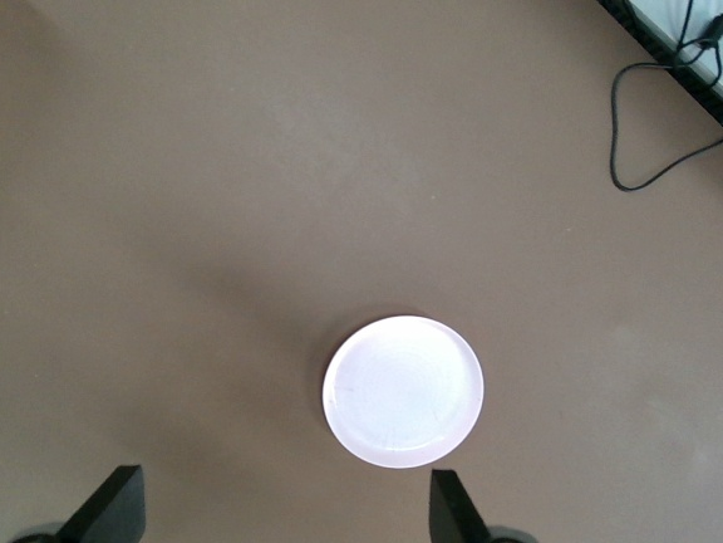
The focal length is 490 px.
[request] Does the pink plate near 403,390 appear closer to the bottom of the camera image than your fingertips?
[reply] no
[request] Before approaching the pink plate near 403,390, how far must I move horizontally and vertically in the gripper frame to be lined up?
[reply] 10.7 centimeters right and 8.8 centimeters down
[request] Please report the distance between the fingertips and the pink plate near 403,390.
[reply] 42.1 centimeters
